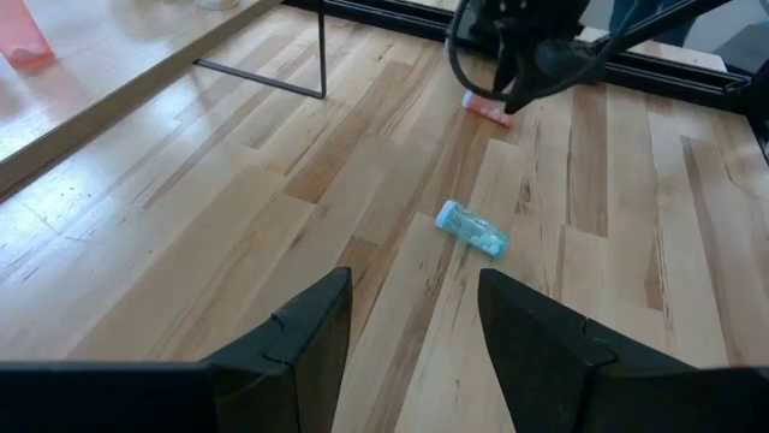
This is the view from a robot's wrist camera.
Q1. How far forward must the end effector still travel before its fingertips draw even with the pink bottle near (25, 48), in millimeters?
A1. 143

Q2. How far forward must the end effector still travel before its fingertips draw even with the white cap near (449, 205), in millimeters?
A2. 228

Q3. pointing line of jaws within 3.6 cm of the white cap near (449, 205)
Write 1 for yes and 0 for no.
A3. 0

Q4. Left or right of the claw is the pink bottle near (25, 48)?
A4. left

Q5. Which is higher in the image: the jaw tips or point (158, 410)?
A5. the jaw tips

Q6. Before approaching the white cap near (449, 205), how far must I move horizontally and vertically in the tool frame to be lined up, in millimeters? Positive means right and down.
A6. 44, 49

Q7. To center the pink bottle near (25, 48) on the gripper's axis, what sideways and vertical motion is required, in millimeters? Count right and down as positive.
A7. -217, -72

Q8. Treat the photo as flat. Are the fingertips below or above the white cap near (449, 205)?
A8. below

